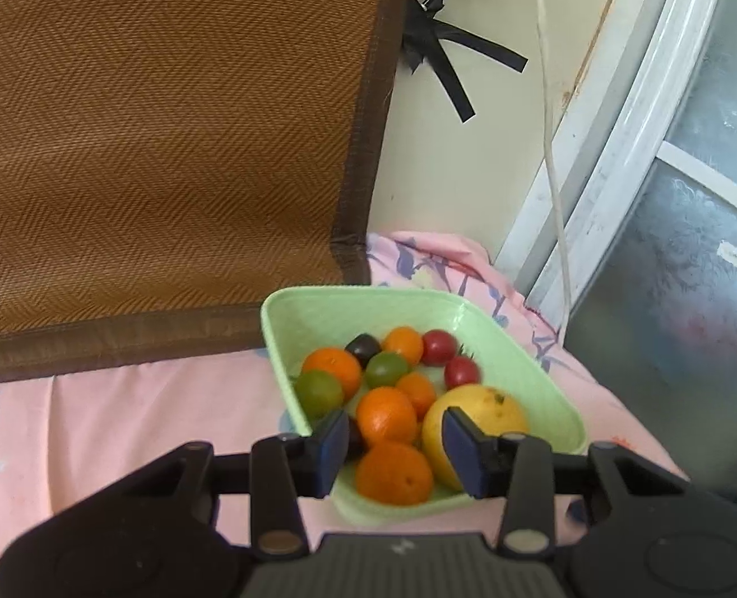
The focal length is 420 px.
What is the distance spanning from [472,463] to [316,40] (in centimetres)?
29.6

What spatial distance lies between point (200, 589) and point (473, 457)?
0.081 meters

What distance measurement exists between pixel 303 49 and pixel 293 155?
0.085m

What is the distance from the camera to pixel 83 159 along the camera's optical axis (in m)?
0.234

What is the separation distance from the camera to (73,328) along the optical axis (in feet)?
0.794

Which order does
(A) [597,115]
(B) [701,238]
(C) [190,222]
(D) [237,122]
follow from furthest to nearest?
(A) [597,115]
(B) [701,238]
(C) [190,222]
(D) [237,122]

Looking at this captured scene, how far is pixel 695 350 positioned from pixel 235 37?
1.730 feet

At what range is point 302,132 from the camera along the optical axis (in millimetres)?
307

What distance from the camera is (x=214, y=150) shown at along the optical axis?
28.2 centimetres

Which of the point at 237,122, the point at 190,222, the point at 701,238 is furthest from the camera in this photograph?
the point at 701,238

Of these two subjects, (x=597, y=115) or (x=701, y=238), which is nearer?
(x=701, y=238)

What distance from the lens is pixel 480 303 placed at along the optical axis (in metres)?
0.450

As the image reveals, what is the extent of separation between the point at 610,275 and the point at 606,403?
7.10 inches

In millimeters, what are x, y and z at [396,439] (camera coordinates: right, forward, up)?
(14, 211, -74)

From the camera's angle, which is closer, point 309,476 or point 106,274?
point 309,476

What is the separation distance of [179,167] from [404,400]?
228mm

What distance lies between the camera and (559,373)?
14.37 inches

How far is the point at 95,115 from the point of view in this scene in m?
0.223

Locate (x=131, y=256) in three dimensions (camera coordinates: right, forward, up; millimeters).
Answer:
(-189, 293, 36)

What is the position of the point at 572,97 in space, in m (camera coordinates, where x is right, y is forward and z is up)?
(0.254, 0.446, 0.264)

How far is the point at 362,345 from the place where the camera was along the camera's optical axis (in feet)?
0.961

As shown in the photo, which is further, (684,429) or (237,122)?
(684,429)

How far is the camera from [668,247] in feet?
1.250
